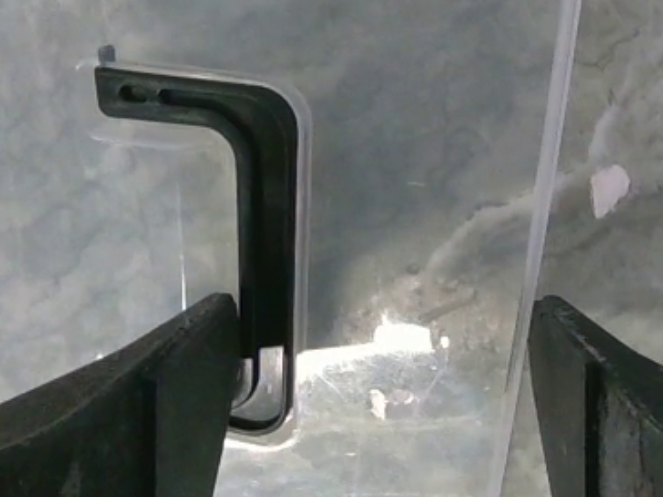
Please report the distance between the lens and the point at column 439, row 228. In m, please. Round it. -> About 0.15m.
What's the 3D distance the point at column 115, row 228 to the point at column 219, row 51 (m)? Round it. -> 0.05m or so.
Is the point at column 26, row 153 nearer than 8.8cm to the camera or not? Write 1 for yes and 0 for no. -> 0
